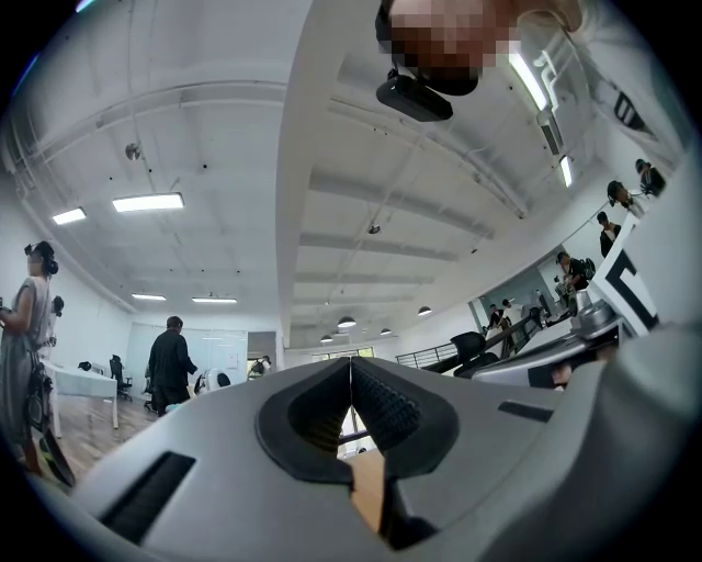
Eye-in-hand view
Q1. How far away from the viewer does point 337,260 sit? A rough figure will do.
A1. 180 in

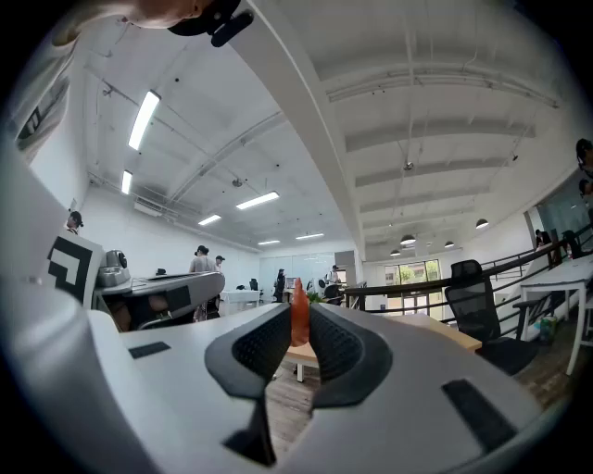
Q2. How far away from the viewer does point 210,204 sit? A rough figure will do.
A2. 186 in

